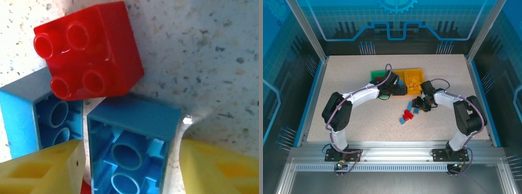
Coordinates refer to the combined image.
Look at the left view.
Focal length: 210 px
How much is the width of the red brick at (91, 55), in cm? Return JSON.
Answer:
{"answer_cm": 3.5}
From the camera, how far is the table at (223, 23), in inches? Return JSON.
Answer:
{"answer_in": 2.7}
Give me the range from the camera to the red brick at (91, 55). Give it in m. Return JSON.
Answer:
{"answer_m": 0.070}
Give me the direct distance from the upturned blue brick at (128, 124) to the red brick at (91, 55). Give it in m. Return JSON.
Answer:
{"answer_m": 0.026}
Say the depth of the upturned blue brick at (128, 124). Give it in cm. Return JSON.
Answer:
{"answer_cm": 6.8}
